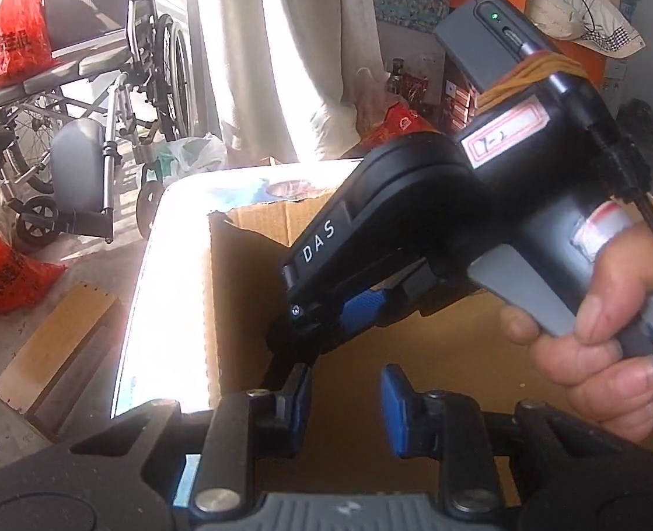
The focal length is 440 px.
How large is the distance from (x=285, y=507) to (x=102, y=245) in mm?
1316

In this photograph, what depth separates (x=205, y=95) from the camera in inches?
49.14

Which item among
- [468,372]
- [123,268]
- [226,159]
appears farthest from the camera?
[226,159]

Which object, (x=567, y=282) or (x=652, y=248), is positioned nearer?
(x=652, y=248)

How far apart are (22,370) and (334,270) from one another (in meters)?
0.75

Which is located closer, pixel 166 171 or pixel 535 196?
pixel 535 196

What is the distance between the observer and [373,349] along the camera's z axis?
0.997 ft

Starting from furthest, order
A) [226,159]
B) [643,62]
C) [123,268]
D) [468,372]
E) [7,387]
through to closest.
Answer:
[643,62]
[226,159]
[123,268]
[7,387]
[468,372]

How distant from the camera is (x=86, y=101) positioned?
48.96 inches

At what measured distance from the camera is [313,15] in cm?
106.7

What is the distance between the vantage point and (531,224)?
14.0 centimetres

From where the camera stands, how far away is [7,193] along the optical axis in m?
1.05

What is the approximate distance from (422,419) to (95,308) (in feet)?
2.61

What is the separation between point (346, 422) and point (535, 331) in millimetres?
152

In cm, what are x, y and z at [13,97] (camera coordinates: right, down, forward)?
(-87.4, -46.5, 90.8)

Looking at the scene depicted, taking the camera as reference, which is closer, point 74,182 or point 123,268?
point 74,182

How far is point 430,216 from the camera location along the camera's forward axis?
141mm

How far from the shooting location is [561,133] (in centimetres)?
11.5

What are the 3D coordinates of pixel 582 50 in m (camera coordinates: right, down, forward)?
(0.838, -0.721, 1.132)

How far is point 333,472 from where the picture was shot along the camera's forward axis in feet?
0.76

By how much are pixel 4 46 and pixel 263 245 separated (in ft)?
3.69

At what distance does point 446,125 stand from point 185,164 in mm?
1046

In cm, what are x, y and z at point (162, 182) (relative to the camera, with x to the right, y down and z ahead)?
(-47.2, -23.7, 117.3)
